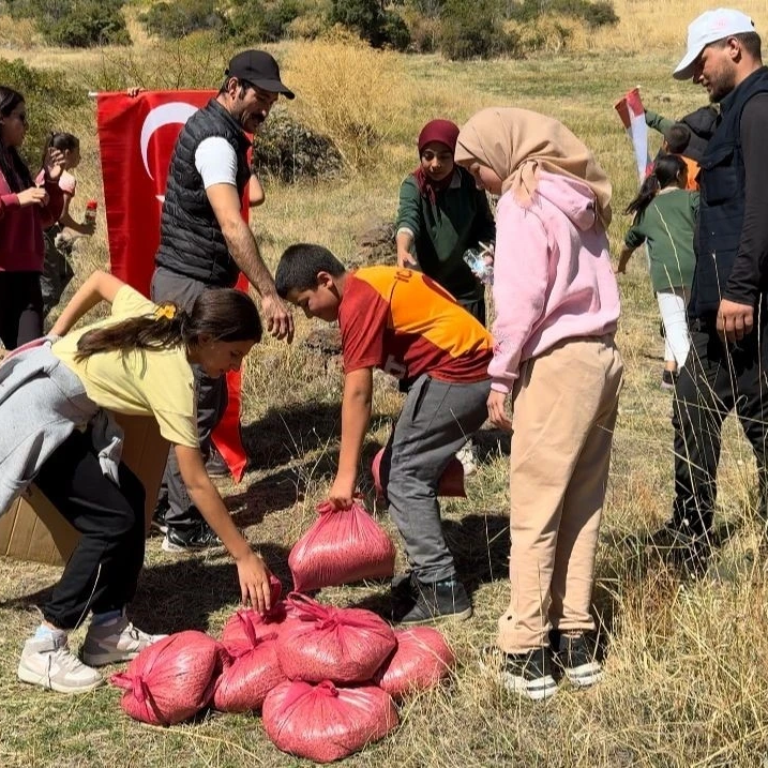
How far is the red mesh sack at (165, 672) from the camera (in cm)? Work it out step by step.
Opposite edges: (109, 677), (217, 677)
Actual size ~ 32.9 cm
Apparent size = 217 - 109 = 108 px
Focal length ~ 1160 px
Depth = focal length * actual size / apparent size = 1160 * 32.9 / 108 = 353.4 cm
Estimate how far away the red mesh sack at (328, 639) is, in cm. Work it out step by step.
Opposite edges: (275, 640), (396, 640)
Actual size ~ 36.4 cm
Apparent size = 396 - 275 = 121 px
Depth = focal length * actual size / apparent size = 1160 * 36.4 / 121 = 349.0 cm
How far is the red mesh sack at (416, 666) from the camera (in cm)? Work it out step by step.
Opposite edges: (385, 664), (454, 664)
Actual size ~ 21.3 cm
Apparent size = 454 - 385 = 69 px
Depth = focal length * actual size / apparent size = 1160 * 21.3 / 69 = 358.1 cm
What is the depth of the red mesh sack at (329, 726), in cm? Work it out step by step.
Opposite edges: (261, 719), (398, 719)
Actual size ~ 39.5 cm
Apparent size = 398 - 261 = 137 px
Depth = focal length * actual size / apparent size = 1160 * 39.5 / 137 = 334.5 cm
